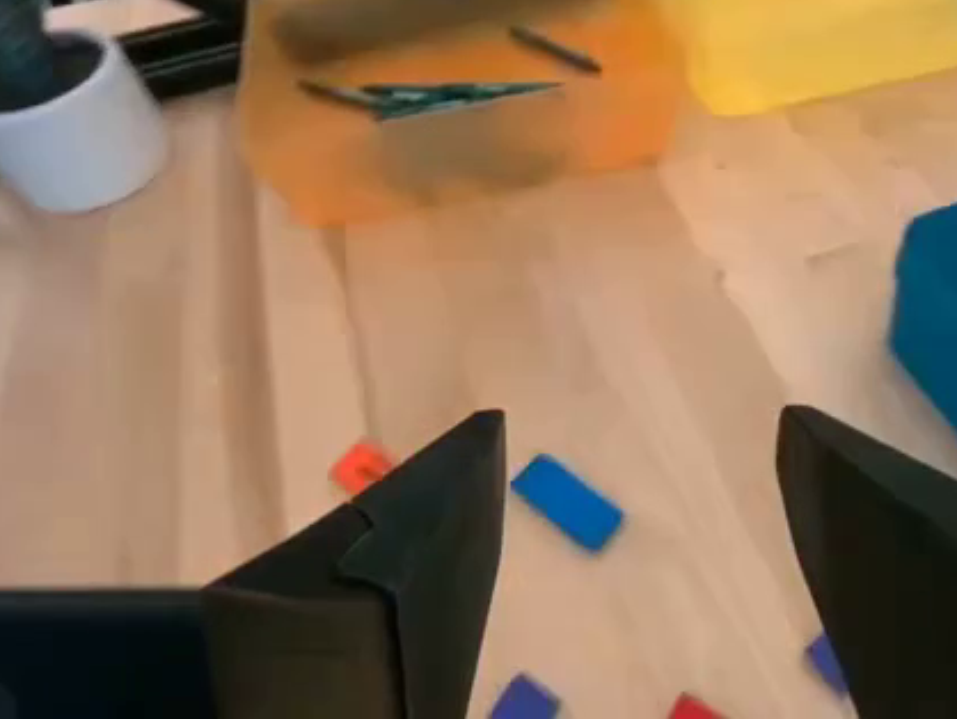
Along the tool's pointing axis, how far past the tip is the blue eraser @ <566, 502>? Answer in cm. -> 16.8 cm
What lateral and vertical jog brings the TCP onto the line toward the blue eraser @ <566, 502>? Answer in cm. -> 1.1 cm left; 13.0 cm down
